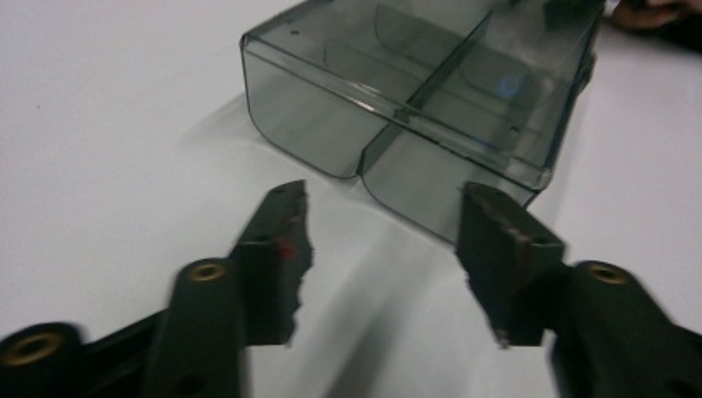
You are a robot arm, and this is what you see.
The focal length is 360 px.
How far back from the lens is the surface at [177, 176]? (in millimeters)
Answer: 155 millimeters
Give me the range from the camera to the surface at [466, 165]. (in millimeters)
Answer: 121 millimeters
Does the surface at [101, 296] sit beyond the 53 millimeters mark from the camera? Write 1 for yes and 0 for no.
Answer: 1
Looking at this photo, what's the depth of the surface at [401, 297]? (in millimeters)
Answer: 135 millimeters
What is the distance between the surface at [401, 297] and the surface at [442, 279], measured point to point? (in millimeters)
Answer: 19 millimeters
Give the depth of the surface at [489, 256] relative to the camera. (in millimeters)
Answer: 82 millimeters
